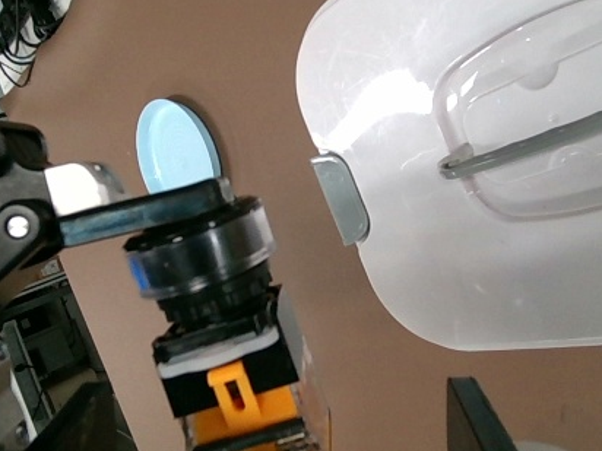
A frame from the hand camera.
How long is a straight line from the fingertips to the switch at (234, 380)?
51 millimetres
